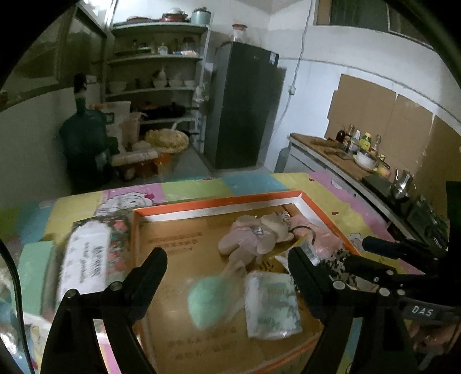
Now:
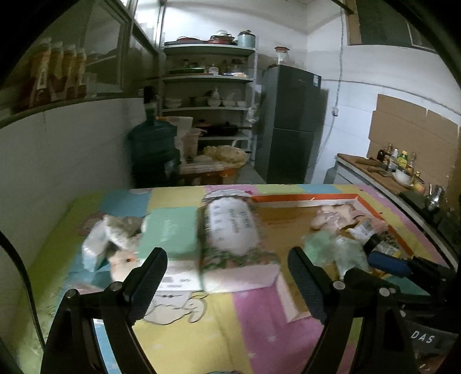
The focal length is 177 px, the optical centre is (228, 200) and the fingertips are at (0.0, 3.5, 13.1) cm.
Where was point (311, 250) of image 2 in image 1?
[196, 301]
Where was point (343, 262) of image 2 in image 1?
[251, 317]
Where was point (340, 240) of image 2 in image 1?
[252, 281]
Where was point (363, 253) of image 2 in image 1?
[292, 298]
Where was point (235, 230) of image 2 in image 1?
[80, 279]
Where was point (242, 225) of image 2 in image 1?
[89, 272]
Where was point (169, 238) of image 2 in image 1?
[26, 287]
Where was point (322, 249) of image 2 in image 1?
[215, 299]
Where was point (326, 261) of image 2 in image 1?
[220, 319]
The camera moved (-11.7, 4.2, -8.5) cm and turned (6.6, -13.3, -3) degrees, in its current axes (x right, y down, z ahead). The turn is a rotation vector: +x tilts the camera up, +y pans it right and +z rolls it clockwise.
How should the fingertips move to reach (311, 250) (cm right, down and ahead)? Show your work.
Same point in image 1: (196, 301)
Lens distortion: too large to triangulate
Depth by eye ≈ 21.1 cm
Right of the camera ≈ 11.0 cm
Down from the camera ≈ 6.7 cm
Offset = (right, down, depth) - fingertips = (11.0, 6.7, 21.1) - (0.0, 3.5, 13.1) = (11.0, 3.2, 8.0) cm
Between the fingers? no
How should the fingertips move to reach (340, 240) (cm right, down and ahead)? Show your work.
Same point in image 1: (252, 281)
Lens distortion: large, but it has little effect on this depth
Without the rotation = (252, 281) rotated by (-6.6, 13.3, 3) degrees = (294, 316)
Disparity in y = 316 - 240 = 76 px
Pixels from centre = 316 - 200 = 116 px
Depth = (focal length × move down - pixels from centre × move ahead) / disparity = (177 × 4.2 - 116 × (-8.5)) / 76 = (743.4 - (-986)) / 76 = 1729.4 / 76 = 22.8 cm
Right of the camera ≈ 17.1 cm
Down from the camera ≈ 6.2 cm
Offset = (right, down, depth) - fingertips = (17.1, 6.2, 22.8) - (0.0, 3.5, 13.1) = (17.1, 2.7, 9.7) cm
Between the fingers? no
